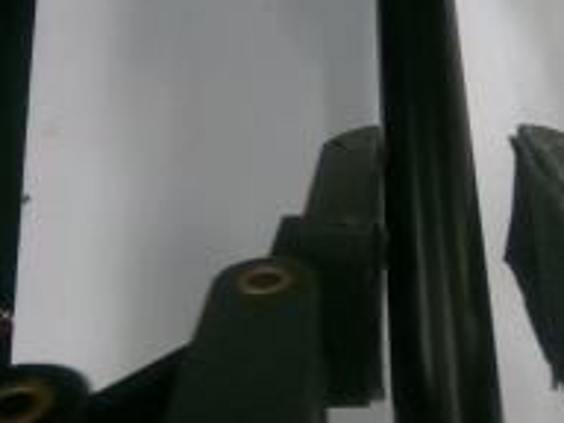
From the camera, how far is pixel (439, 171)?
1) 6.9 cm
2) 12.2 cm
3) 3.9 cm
1
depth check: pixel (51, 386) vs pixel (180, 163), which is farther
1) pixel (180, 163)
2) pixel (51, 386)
1
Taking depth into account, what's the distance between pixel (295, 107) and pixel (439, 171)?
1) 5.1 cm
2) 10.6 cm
2
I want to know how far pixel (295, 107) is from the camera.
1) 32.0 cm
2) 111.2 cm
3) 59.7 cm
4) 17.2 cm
4
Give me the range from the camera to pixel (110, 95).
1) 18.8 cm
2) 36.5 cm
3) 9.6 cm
1
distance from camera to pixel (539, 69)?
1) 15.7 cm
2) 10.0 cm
1
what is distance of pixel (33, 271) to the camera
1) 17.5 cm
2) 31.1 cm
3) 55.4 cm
1
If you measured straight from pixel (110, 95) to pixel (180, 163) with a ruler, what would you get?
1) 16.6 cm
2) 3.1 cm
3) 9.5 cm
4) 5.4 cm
2
